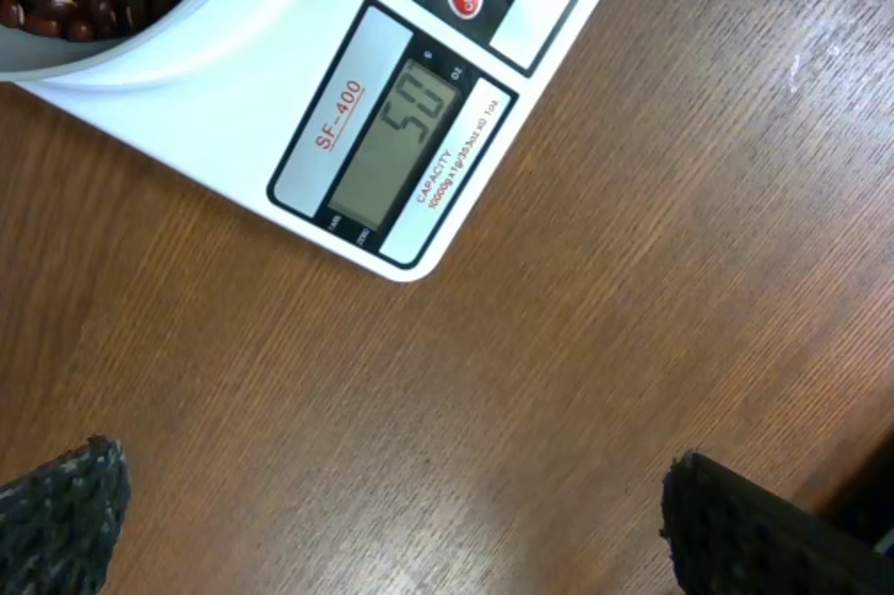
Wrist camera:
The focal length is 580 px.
How much space is there between your fingertips and the display located at (423,98)?
Right now, the display located at (423,98) is 12.2 cm from the gripper tips.
